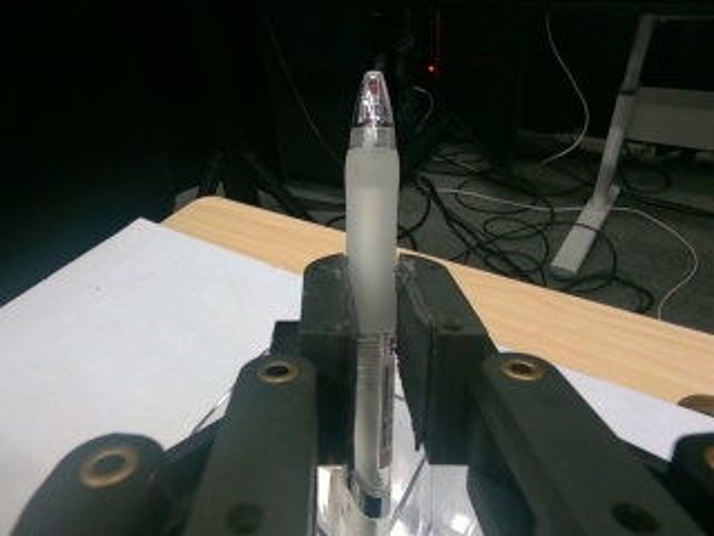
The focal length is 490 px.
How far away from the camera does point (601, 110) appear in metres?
1.793

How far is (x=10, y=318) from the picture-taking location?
41.9 cm

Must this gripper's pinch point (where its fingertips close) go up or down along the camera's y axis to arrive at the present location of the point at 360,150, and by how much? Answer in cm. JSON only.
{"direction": "up", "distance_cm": 2.9}

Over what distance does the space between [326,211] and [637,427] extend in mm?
1399

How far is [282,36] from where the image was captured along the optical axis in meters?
1.384

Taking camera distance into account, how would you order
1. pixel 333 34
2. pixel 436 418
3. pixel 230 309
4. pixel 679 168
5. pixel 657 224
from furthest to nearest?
pixel 679 168, pixel 657 224, pixel 333 34, pixel 230 309, pixel 436 418

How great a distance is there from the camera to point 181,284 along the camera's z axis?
1.437 feet

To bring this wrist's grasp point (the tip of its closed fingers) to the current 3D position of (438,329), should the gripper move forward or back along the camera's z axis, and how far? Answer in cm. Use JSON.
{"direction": "back", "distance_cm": 3.7}

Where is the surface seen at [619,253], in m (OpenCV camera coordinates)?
(0.733, -0.041, 1.399)

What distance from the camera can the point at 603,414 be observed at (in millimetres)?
301

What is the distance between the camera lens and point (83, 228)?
2.746 ft

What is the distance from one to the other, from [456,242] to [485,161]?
52.0 cm

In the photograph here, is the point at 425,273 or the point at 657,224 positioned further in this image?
the point at 657,224

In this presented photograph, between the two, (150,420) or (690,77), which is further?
(690,77)

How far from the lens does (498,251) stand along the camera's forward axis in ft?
4.748

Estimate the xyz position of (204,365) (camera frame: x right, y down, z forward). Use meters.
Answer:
(-0.116, 0.073, 0.360)

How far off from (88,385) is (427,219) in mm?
1342

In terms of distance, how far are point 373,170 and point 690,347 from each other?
36.8cm

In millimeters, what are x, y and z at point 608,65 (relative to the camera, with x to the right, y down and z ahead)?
(856, -691, 1699)

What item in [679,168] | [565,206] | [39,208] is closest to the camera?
[39,208]

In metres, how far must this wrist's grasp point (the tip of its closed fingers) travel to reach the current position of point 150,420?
0.275

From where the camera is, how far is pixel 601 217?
148.0 cm

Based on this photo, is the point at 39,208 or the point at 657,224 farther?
the point at 657,224

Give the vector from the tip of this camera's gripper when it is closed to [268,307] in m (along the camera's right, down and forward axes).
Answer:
(-0.077, 0.027, 0.292)

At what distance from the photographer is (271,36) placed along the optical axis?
53.78 inches

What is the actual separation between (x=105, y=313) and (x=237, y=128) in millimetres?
1080

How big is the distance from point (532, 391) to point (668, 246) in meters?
1.585
